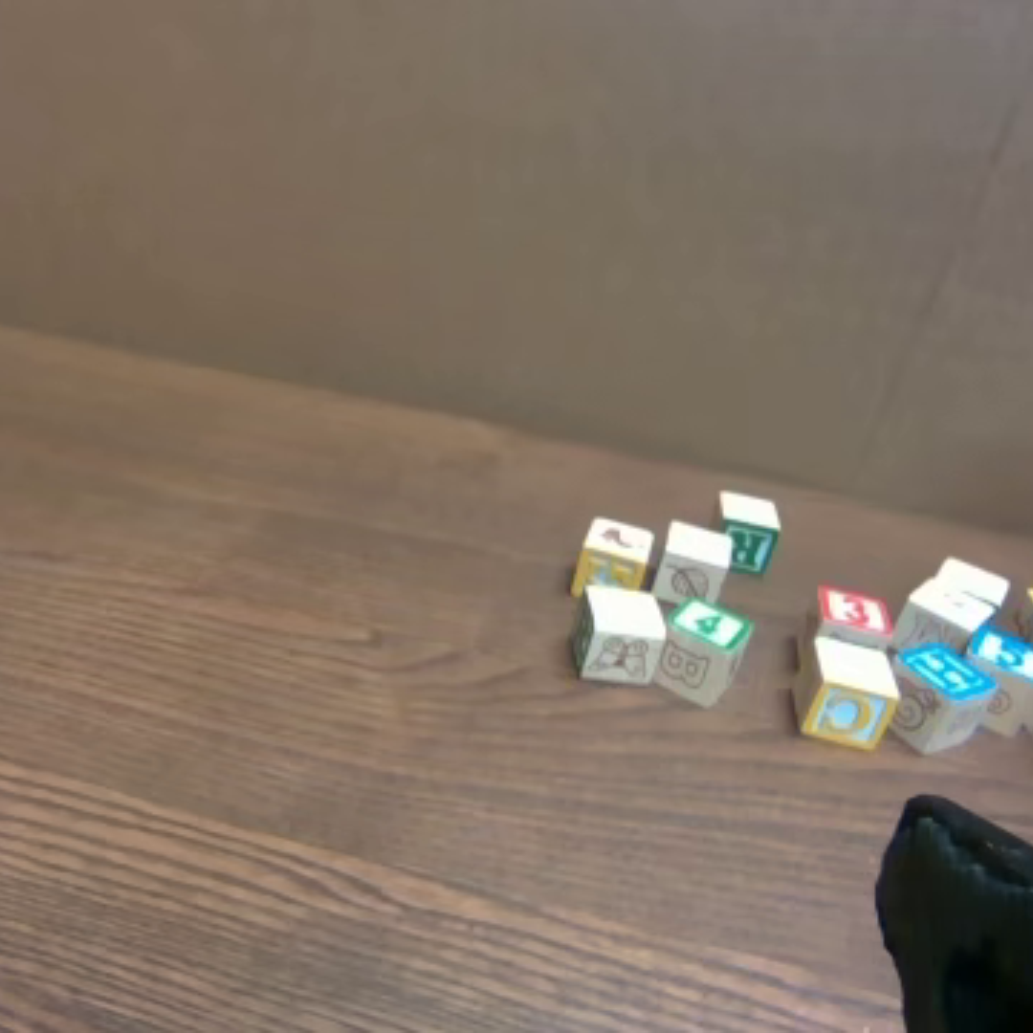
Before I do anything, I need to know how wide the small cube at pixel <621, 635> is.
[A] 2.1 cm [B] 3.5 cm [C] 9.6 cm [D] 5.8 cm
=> [B]
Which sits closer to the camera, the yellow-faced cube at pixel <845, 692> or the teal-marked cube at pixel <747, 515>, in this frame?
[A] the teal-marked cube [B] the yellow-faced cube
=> [B]
